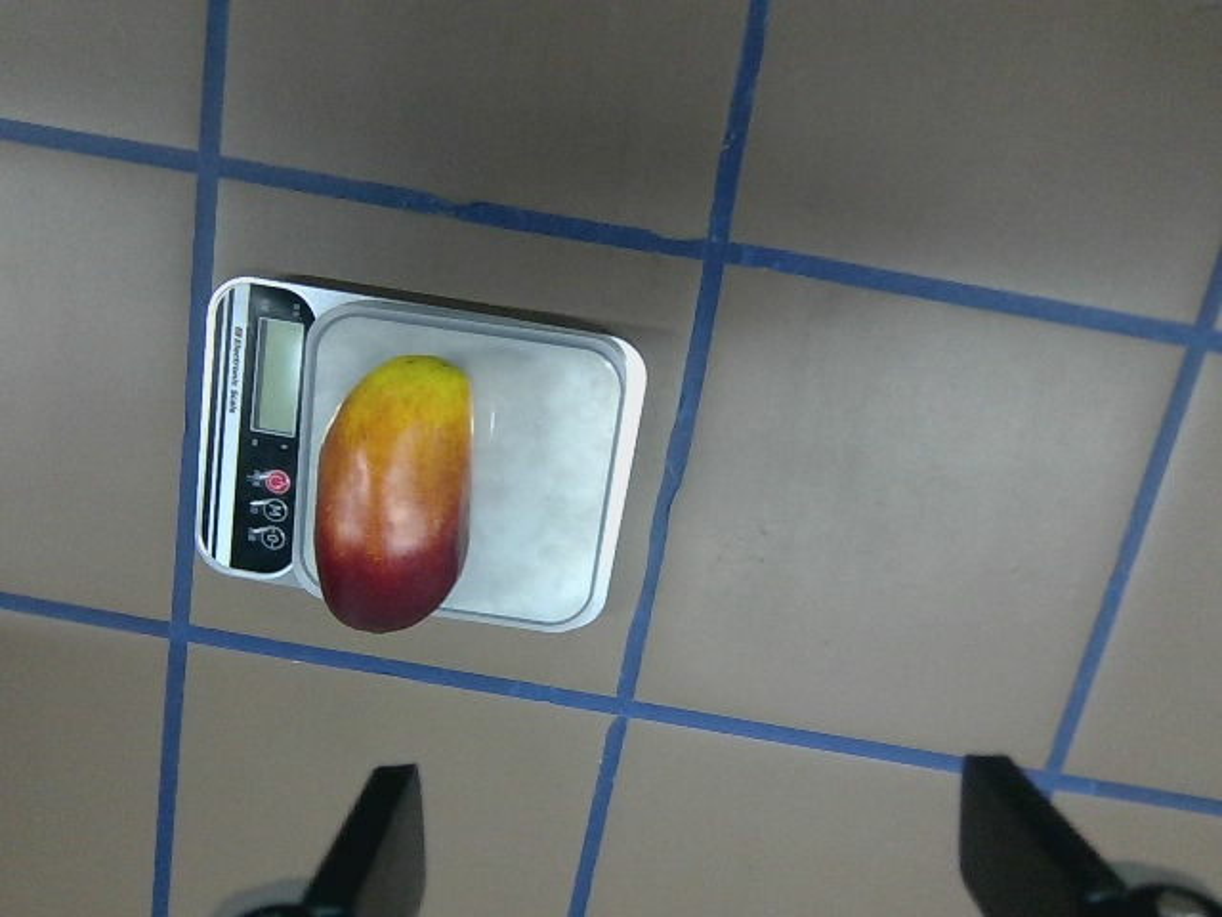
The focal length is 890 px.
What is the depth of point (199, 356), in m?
0.441
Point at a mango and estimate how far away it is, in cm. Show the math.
Pixel: (392, 511)
Opposite edges: (386, 632), (400, 357)
Size in pixels = sqrt((400 - 386)^2 + (632 - 357)^2) = 275 px
Physical size: about 12.0 cm
Depth = focal length * physical size / size in pixels = 890 * 12.0 / 275 = 38.8 cm
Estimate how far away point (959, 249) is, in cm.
41.9
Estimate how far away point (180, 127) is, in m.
0.415
